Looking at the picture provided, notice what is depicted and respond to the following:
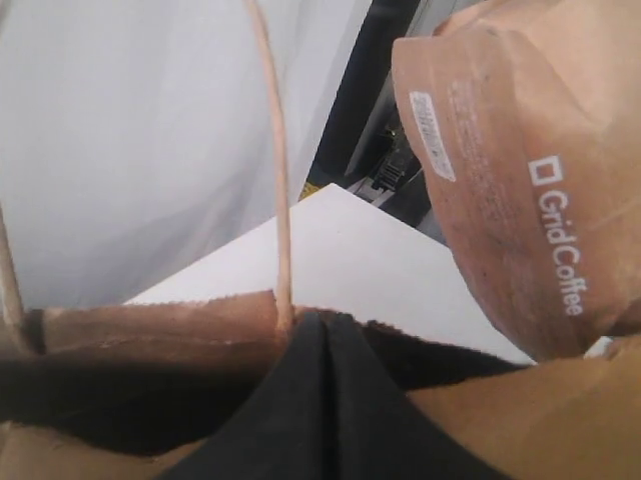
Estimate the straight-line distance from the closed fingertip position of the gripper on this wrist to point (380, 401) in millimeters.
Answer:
42

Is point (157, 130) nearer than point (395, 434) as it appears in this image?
No

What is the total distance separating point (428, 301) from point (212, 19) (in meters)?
0.383

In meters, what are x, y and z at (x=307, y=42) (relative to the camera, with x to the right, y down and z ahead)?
(-0.014, -0.218, 0.616)

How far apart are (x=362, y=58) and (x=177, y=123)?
5.892 ft

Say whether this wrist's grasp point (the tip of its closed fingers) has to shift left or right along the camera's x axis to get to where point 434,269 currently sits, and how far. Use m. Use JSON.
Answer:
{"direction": "right", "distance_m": 0.149}

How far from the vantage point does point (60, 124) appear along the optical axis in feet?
1.206

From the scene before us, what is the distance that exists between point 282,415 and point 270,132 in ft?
1.980

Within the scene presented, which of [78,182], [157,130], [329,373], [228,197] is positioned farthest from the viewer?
[228,197]

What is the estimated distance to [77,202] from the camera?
419 mm

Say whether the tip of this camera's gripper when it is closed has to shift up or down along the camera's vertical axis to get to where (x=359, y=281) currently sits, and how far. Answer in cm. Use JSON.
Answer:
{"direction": "down", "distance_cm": 4.2}

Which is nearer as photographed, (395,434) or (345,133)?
(395,434)

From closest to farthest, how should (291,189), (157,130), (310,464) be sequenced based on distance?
(310,464) < (157,130) < (291,189)

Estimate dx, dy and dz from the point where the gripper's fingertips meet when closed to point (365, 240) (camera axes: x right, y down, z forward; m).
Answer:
(0.058, -0.002, 0.529)

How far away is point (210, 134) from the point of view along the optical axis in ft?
1.771

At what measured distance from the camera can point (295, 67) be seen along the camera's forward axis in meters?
0.622

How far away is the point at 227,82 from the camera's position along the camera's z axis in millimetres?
521

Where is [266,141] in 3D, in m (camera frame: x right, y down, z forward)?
(-0.070, -0.102, 0.658)

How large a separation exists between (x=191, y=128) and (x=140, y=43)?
0.396 feet

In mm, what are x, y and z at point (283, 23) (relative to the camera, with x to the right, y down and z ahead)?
(-40, -217, 554)

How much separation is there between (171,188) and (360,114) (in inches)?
71.47

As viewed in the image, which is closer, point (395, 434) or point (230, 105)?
point (395, 434)

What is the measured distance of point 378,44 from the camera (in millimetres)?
2091

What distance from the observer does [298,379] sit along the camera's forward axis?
0.280ft

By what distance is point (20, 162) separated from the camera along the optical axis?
35.3 cm

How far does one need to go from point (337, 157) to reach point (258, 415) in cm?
231.2

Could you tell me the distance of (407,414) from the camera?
75 millimetres
